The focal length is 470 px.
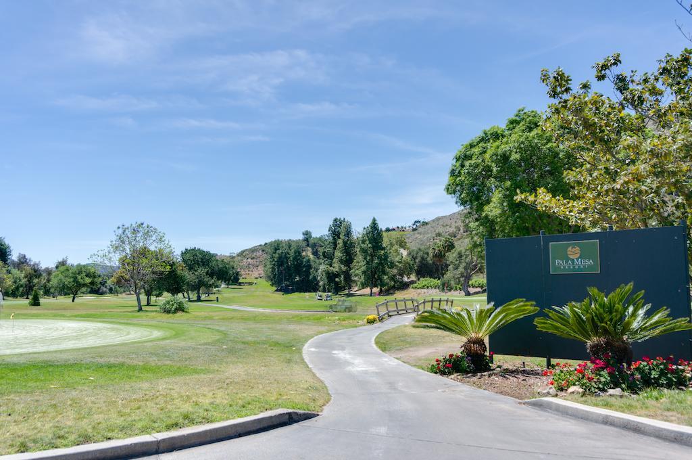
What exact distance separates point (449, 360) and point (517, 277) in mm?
2756

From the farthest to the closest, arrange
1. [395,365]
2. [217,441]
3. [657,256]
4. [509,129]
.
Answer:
1. [509,129]
2. [395,365]
3. [657,256]
4. [217,441]

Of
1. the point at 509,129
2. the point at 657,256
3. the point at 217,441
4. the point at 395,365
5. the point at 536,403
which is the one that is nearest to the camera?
the point at 217,441

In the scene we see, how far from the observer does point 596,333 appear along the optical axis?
9.45 m

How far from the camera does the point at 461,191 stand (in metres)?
33.2

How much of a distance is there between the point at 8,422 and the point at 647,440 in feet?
26.8

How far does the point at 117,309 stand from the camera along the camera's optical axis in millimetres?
52312

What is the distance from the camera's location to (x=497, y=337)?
12.4 meters

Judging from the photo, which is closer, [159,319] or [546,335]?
[546,335]

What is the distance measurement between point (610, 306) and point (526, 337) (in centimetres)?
317

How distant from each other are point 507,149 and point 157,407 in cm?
2582

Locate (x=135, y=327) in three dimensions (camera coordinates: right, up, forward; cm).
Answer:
(-1036, -481, 2334)

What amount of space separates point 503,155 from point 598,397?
2263 cm

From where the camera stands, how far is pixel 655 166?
13.0m

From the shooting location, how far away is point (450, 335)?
72.0 ft

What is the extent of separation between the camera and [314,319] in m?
35.9

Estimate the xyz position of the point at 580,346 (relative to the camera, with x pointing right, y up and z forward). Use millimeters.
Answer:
(5574, -2751, 11258)

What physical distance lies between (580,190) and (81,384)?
51.8ft

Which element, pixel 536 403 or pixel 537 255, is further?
pixel 537 255

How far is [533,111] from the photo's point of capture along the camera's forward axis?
30734mm

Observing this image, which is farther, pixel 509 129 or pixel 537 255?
pixel 509 129

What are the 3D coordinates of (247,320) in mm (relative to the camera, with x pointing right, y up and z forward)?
(-7625, -6996, 36781)

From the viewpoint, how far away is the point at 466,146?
34656 mm
